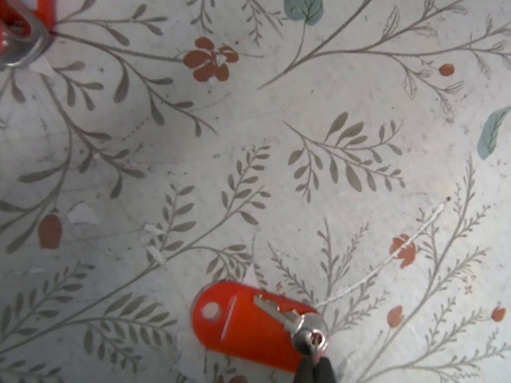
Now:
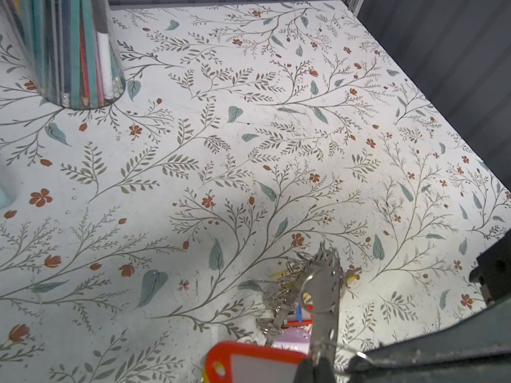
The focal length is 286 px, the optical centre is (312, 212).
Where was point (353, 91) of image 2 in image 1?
out of view
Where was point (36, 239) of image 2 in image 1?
out of view
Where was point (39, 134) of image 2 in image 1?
out of view
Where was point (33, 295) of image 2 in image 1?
out of view
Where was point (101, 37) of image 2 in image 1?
out of view
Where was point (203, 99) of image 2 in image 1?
out of view
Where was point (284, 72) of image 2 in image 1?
out of view
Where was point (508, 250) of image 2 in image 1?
moved
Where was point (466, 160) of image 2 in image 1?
out of view
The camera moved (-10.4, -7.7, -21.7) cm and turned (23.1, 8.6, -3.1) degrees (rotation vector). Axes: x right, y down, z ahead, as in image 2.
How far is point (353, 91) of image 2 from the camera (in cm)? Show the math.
In image 1: out of view, so can't triangulate
Depth by eye ≈ 49.3 cm
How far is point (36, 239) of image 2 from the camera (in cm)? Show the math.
In image 1: out of view, so can't triangulate
Depth by eye ≈ 24.3 cm
